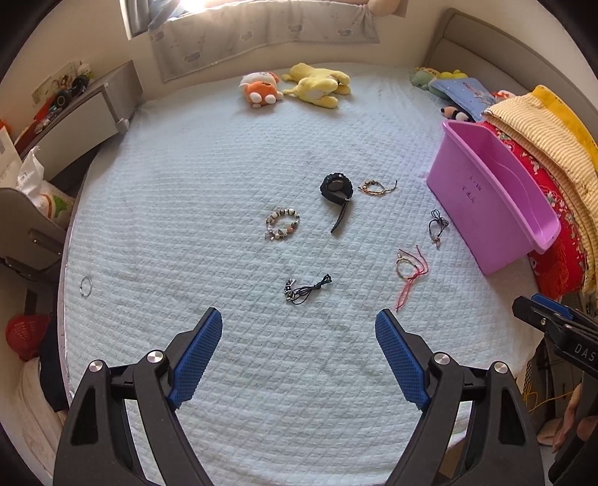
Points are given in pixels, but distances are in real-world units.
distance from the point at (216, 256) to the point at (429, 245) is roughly 431 mm
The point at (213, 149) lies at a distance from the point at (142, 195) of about 226 mm.
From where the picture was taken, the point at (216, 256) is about 406 mm away.
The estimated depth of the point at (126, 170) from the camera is 515 mm.
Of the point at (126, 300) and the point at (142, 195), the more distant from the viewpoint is the point at (142, 195).
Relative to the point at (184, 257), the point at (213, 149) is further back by 147 mm.
